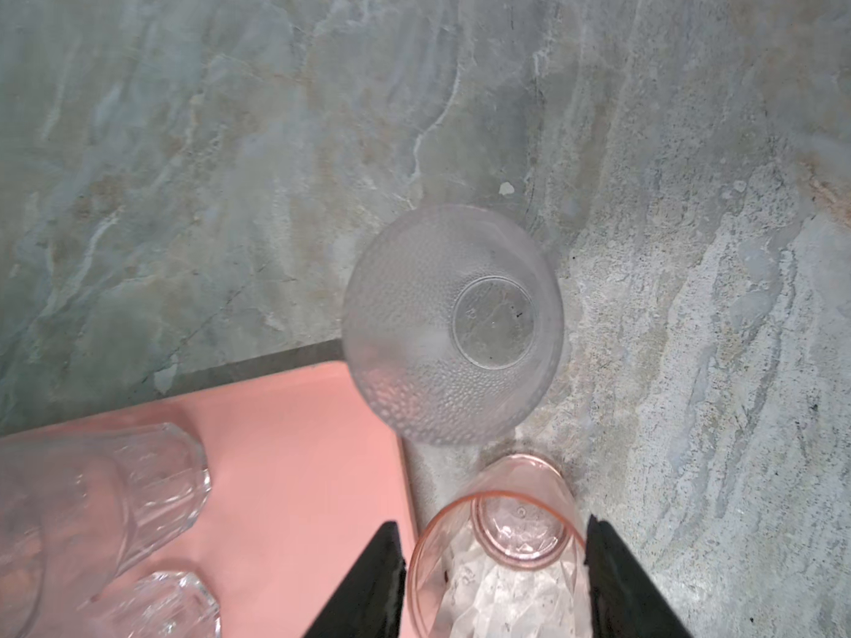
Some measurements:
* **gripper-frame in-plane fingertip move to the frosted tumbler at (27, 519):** 19.7cm left / 6.6cm down.
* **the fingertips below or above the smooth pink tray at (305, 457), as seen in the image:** Below.
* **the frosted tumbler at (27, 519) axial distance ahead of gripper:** 5.6cm.
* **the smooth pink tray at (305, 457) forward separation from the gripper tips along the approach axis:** 12.4cm.
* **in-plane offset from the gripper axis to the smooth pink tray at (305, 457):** 11.1cm left / 10.0cm down.
